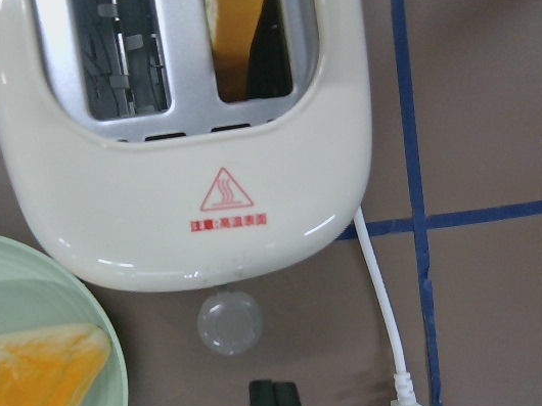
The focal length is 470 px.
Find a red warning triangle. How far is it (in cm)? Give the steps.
Location: (227, 194)
Edges: (224, 168), (227, 208)
Size in pixels = sqrt((227 - 224)^2 + (208 - 168)^2) = 40 px
Physical size: about 1.3 cm
Depth = focal length * physical size / size in pixels = 470 * 1.3 / 40 = 15.3 cm
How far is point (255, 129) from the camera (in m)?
0.16
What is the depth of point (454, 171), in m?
0.33
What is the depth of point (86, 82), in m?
0.15
